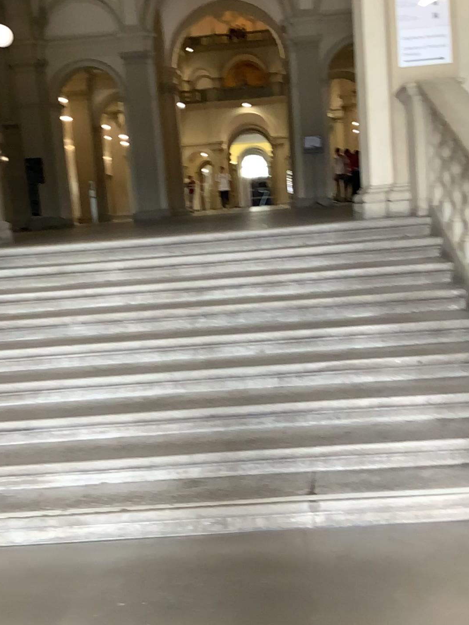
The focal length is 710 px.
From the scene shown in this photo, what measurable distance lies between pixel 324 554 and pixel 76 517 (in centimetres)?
122

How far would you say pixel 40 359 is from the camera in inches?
179

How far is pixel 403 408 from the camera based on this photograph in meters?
3.85

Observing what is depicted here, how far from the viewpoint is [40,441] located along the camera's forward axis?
385cm

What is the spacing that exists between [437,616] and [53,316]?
3.26 meters

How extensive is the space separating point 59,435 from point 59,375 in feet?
1.90

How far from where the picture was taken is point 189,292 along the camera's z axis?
500cm

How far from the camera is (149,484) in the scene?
142 inches

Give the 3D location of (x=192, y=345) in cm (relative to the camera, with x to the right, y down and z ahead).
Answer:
(-27, 21, 456)

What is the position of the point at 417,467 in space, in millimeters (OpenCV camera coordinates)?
(897, 763, 3515)

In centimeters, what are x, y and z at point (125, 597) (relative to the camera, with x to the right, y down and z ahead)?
(-43, 114, 289)

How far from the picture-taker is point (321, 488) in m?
3.49

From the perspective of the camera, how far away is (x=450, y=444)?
3623mm

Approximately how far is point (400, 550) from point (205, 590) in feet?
2.81

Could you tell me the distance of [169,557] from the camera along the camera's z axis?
125 inches

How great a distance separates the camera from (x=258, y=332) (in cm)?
455
